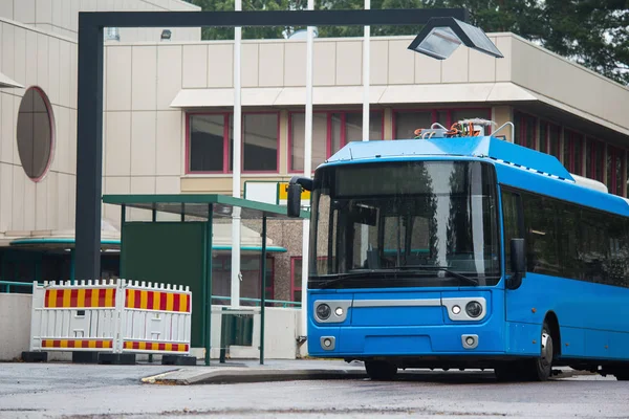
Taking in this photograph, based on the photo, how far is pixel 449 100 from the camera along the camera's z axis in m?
39.1

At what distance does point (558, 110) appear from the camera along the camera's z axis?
136ft

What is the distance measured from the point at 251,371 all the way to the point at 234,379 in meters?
0.62

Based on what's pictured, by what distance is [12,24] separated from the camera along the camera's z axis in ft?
122

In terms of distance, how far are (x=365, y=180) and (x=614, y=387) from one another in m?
3.96

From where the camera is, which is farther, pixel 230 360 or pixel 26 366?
pixel 230 360

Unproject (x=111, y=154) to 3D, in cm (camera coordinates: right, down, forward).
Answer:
(-550, -149, 4162)

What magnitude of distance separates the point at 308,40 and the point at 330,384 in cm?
1878

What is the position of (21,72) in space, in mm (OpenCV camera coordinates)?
(-7211, -3367, 37750)

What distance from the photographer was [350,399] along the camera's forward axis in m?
14.5

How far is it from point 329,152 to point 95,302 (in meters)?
19.7

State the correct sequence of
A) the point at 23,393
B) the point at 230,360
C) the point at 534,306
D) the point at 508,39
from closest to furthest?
the point at 23,393 < the point at 534,306 < the point at 230,360 < the point at 508,39

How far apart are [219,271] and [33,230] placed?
5.17 m

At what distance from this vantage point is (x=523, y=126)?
4116cm

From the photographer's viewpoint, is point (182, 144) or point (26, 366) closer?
point (26, 366)

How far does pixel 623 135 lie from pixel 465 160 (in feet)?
96.2

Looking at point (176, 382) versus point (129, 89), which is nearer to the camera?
point (176, 382)

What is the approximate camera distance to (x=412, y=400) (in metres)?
14.4

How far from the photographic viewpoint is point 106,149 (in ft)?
136

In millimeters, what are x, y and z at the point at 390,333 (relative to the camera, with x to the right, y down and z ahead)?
(923, 1508, 18625)

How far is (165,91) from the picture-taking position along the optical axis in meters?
41.4

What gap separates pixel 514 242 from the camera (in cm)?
1862

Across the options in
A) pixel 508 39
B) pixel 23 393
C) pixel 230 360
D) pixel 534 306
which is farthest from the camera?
pixel 508 39
